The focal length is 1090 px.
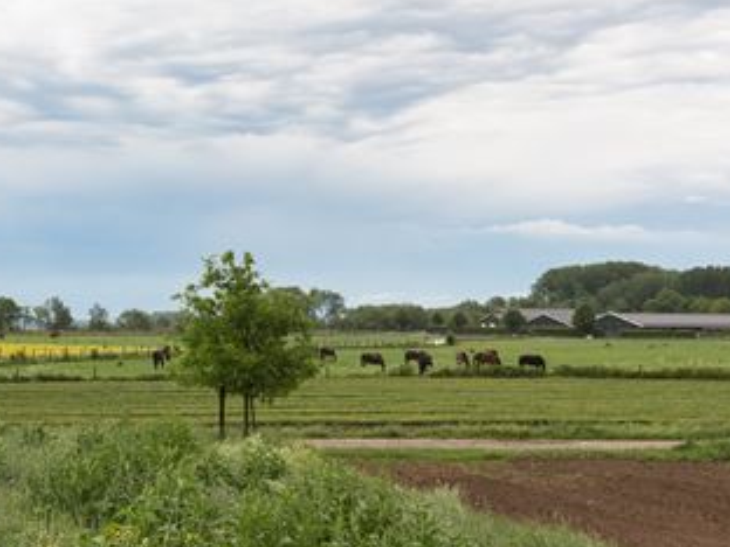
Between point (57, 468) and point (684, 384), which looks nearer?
point (57, 468)

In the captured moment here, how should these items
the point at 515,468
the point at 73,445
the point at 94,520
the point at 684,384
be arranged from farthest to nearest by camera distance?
the point at 684,384 → the point at 515,468 → the point at 73,445 → the point at 94,520

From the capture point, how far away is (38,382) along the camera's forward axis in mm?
52869

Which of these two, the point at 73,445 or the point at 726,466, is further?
the point at 726,466

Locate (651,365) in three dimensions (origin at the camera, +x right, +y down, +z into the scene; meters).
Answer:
(18.18, 5.97, 74.07)

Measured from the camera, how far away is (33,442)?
17.6m

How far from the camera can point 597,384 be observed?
56.8 meters

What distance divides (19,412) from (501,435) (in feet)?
53.9

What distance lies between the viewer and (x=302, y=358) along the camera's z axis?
27247mm

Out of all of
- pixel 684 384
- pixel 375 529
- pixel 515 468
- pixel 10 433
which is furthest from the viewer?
pixel 684 384

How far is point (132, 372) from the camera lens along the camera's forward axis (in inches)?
2417

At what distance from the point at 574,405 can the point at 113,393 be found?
19076 millimetres

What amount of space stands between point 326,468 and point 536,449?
1774 centimetres

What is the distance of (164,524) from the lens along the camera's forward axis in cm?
936

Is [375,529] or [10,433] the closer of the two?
[375,529]

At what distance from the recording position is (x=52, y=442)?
1687 cm

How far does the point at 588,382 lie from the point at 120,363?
29.9 m

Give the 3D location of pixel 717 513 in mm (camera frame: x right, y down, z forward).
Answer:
(6241, 4321, 20893)

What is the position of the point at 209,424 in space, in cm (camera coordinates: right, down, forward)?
(-506, 490, 3514)

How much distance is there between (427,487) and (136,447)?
26.6 feet

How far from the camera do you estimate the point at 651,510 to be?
20.6 m

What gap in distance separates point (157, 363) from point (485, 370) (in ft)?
62.7

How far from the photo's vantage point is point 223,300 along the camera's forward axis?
26.7m
